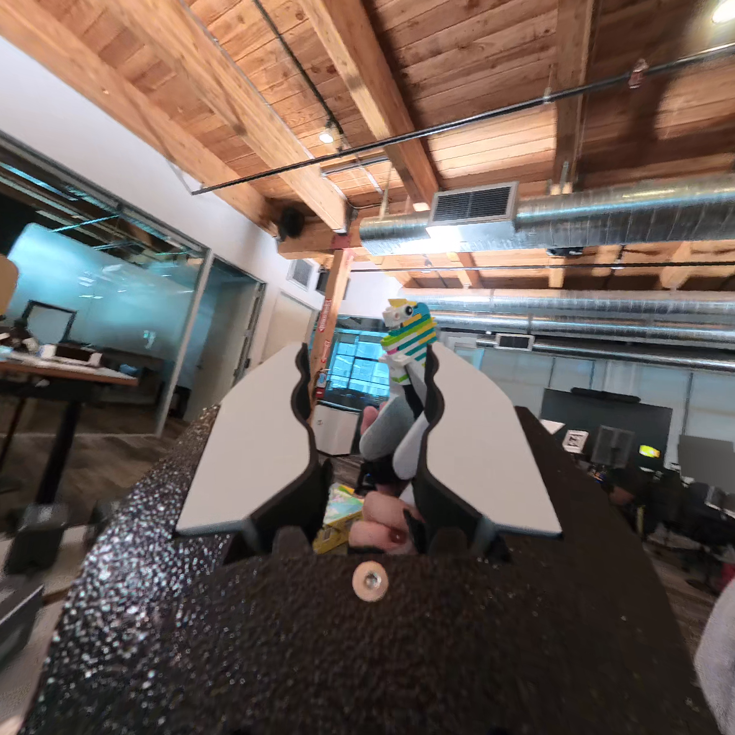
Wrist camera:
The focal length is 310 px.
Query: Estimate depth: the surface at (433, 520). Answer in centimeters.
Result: The depth is 7.5 centimeters.
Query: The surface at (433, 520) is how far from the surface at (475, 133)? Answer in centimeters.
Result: It's about 344.2 centimeters.
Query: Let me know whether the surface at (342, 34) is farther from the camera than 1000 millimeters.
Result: yes
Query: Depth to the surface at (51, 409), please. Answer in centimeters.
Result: I'd estimate 294.5 centimeters.
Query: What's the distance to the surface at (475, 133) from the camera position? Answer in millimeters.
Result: Maybe 2672 millimeters.
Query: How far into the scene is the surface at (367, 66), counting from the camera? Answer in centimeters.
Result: It's 209.2 centimeters away.
